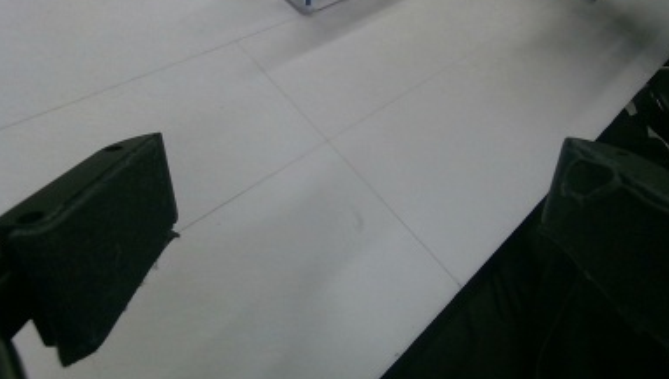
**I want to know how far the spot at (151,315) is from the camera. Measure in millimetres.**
157 millimetres

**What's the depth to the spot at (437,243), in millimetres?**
205 millimetres

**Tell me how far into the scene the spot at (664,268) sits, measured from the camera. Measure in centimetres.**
6.4 centimetres

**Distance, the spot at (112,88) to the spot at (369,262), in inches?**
6.5 inches

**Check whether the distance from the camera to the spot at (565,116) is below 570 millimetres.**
Yes

